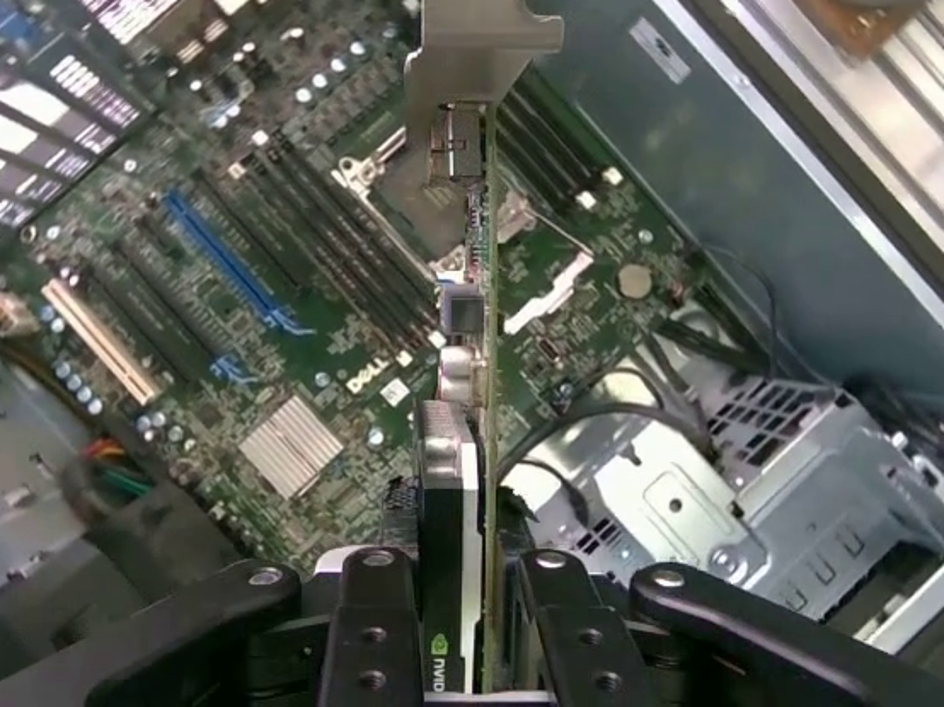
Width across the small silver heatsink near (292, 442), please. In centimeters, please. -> 4.4cm
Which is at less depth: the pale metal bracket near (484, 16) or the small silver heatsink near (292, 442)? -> the pale metal bracket
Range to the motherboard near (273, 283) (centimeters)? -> 38.3cm
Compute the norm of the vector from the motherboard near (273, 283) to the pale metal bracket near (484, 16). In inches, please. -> 11.2in
